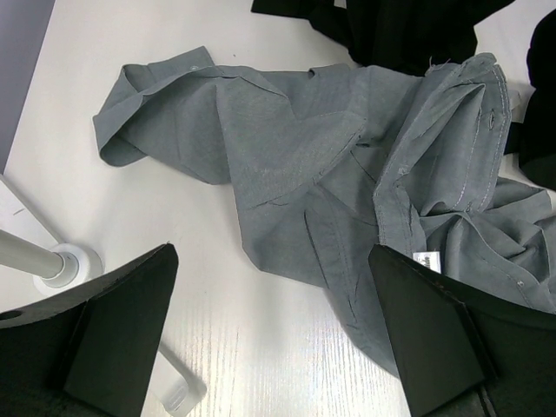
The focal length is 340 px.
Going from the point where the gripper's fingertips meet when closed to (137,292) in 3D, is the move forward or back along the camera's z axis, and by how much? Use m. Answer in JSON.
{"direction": "back", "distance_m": 0.041}

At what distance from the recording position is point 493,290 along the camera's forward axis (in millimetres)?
290

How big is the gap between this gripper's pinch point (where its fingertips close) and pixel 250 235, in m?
0.169

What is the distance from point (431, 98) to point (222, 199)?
236 millimetres

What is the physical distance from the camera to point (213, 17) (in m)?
0.482

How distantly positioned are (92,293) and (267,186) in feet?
0.670

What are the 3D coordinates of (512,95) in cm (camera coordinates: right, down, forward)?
(29.4, -14.7, 42.2)

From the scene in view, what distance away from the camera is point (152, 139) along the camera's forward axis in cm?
37.8

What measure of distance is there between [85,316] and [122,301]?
0.019 m

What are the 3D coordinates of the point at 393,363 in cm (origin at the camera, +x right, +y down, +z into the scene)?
(11.1, 14.8, 32.8)

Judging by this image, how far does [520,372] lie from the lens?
2.38 inches

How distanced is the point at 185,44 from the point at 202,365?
0.409m

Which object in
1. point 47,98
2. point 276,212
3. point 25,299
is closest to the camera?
point 276,212

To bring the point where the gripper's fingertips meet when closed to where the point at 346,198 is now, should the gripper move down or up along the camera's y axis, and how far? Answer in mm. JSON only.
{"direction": "up", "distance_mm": 32}

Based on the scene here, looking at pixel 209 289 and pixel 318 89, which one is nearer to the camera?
pixel 318 89

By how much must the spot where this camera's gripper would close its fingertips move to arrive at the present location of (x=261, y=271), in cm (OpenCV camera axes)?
(-1.7, 4.5, 21.6)

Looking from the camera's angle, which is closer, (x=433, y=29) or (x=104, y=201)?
(x=433, y=29)

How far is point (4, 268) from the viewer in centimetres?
35.9

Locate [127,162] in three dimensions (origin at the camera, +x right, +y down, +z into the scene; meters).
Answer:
(-0.182, -0.058, 0.403)

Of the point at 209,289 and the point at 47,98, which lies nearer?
the point at 209,289

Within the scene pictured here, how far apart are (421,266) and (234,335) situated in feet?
0.884

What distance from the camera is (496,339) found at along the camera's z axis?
0.219 ft

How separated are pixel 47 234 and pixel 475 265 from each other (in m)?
0.420

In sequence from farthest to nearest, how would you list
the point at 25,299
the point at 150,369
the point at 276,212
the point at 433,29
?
the point at 25,299, the point at 433,29, the point at 276,212, the point at 150,369

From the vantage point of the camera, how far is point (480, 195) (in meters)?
0.273

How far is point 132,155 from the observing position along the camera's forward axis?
1.327 ft

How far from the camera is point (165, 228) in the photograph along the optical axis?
37.8 centimetres
